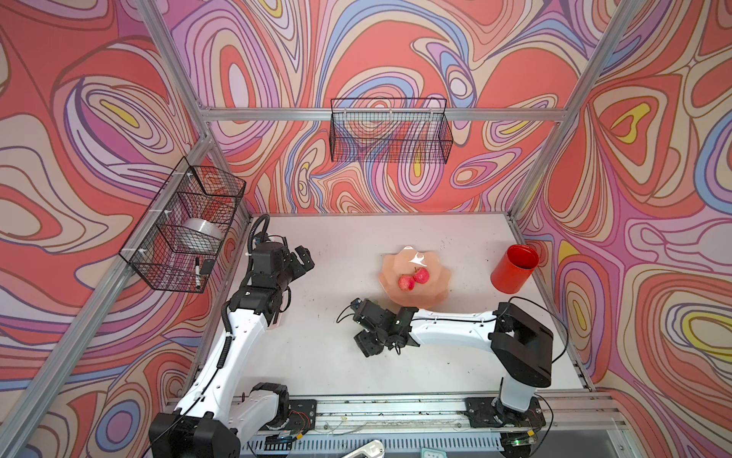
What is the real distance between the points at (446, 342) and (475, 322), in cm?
8.8
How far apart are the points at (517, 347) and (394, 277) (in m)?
0.583
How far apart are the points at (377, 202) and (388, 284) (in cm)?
41.4
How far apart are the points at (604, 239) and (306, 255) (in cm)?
83.2
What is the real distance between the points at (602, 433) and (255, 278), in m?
0.972
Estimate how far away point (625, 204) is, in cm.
73.0
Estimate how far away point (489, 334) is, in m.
0.478
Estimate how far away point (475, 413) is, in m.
0.747
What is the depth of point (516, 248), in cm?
95.9
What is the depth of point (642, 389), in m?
0.691
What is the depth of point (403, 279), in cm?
96.7
